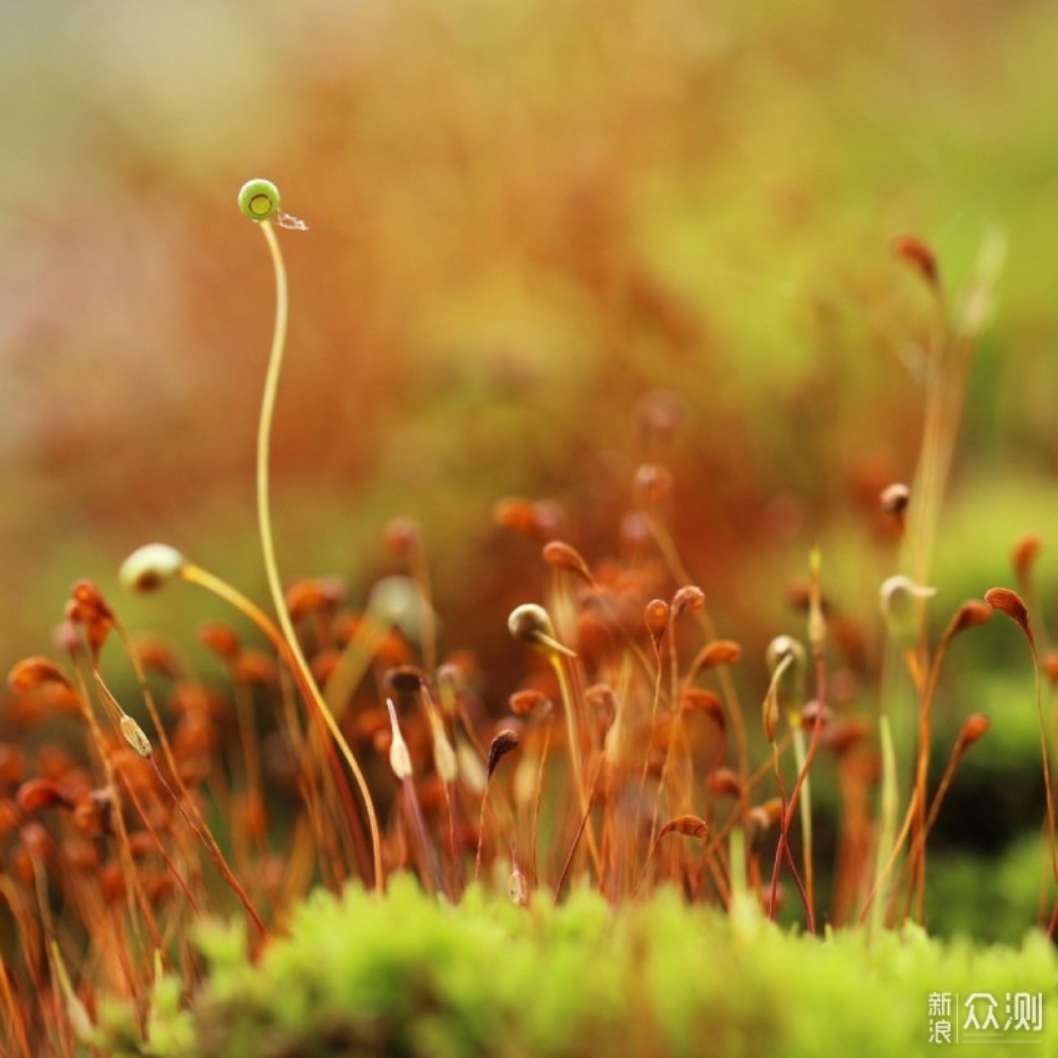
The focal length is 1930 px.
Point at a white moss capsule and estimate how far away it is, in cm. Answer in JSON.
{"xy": [150, 567], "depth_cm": 6.9}
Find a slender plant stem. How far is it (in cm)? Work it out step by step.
Location: (269, 556)
Edge pixels: (263, 221), (381, 891)
Span in the image = sqrt((381 - 263)^2 + (891 - 221)^2) = 680 px
Actual span: about 2.7 cm
Distance from the camera = focal length * actual span / span in the image = 1930 * 2.7 / 680 = 7.7 cm
